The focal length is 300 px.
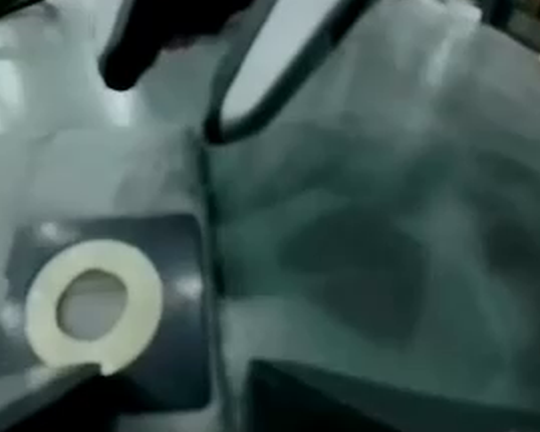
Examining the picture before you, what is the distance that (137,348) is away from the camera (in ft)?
0.31

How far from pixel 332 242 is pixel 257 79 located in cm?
10.1

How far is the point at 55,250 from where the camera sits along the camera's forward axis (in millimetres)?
101

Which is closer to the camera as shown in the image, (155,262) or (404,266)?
(155,262)

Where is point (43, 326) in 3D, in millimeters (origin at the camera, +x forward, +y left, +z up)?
(87, 82, -43)

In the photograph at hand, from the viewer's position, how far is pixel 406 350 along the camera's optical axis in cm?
14.5

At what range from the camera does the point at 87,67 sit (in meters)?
0.31

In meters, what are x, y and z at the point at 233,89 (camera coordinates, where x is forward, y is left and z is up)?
(0.121, 0.013, 0.053)

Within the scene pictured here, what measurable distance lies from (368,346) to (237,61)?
14.0 centimetres

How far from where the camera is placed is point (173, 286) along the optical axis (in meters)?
0.11

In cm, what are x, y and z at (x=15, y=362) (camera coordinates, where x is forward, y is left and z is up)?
(7.8, 9.0, -5.7)

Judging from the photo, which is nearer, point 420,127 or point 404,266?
point 404,266

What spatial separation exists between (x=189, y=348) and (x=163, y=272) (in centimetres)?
3.1

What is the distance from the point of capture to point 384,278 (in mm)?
170

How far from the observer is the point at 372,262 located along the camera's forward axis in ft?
0.58

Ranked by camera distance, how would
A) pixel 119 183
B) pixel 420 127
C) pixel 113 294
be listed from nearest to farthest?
1. pixel 113 294
2. pixel 119 183
3. pixel 420 127

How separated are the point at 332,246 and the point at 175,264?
97mm

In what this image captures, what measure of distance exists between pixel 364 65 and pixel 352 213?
0.27 m

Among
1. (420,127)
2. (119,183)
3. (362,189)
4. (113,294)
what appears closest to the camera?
(113,294)

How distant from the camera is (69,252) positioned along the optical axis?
102 millimetres

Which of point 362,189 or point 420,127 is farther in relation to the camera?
point 420,127

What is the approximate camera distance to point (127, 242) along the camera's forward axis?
0.11 meters

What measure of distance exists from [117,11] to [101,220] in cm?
8.7
